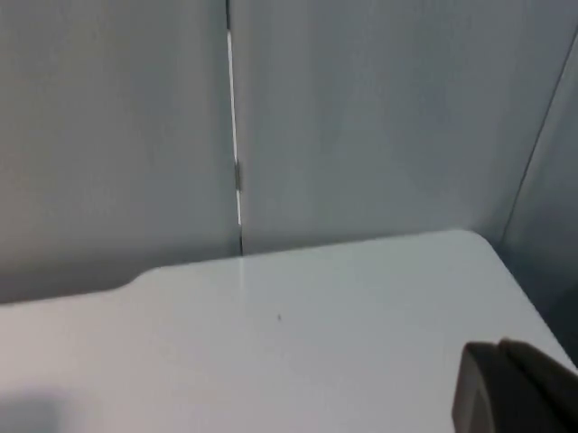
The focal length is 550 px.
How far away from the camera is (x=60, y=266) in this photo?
770mm

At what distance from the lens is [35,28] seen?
22.23 inches

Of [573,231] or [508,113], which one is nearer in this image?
[508,113]

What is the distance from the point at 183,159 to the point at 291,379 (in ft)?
0.98

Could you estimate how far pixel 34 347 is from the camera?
659 mm

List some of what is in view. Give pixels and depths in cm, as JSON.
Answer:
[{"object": "grey partition wall", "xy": [361, 117], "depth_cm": 69.3}]

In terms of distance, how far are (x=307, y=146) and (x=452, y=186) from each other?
0.753 feet

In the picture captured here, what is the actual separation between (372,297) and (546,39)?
0.38 m

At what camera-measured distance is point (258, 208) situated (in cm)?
76.0

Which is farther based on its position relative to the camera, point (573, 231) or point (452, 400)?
point (573, 231)

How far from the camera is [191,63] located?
0.61 meters

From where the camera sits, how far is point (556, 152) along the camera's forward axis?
2.507 feet

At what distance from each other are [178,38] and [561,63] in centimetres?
46.4

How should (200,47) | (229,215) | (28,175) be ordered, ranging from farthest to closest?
(229,215), (28,175), (200,47)

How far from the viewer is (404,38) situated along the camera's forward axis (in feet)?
2.08

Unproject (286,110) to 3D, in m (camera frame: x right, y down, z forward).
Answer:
(-0.002, -0.148, 0.670)

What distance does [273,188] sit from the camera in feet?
2.44

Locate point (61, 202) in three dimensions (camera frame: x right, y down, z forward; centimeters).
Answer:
(-28.7, -3.8, 70.4)
